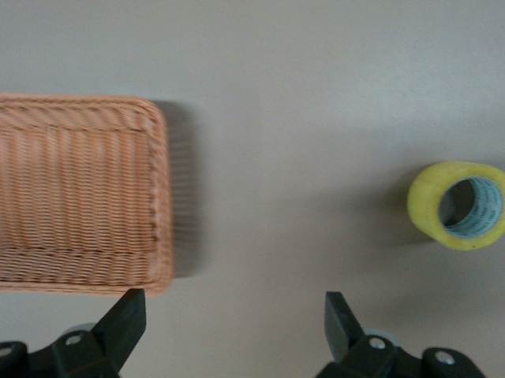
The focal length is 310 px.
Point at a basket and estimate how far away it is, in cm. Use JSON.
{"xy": [80, 189], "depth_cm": 42.2}
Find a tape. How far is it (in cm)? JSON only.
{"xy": [458, 205], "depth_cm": 41.6}
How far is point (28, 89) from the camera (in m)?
0.401
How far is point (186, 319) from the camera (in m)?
0.459
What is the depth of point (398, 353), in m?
0.102
